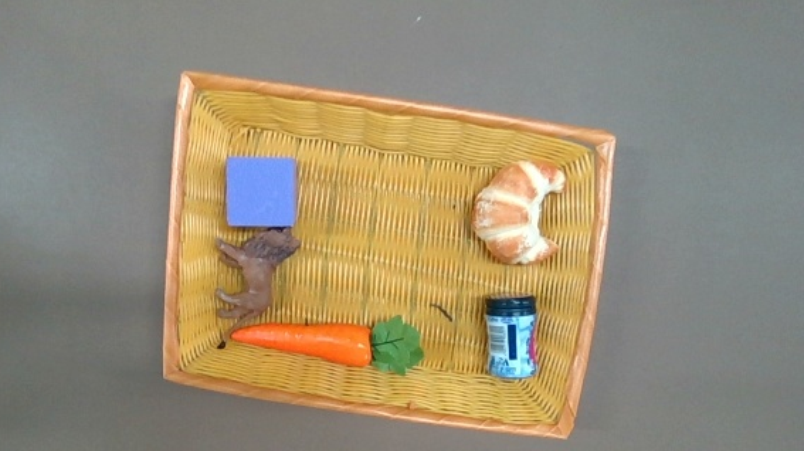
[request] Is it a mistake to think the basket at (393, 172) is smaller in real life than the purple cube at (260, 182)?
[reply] Yes
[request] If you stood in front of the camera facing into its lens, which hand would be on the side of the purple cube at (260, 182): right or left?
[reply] Right
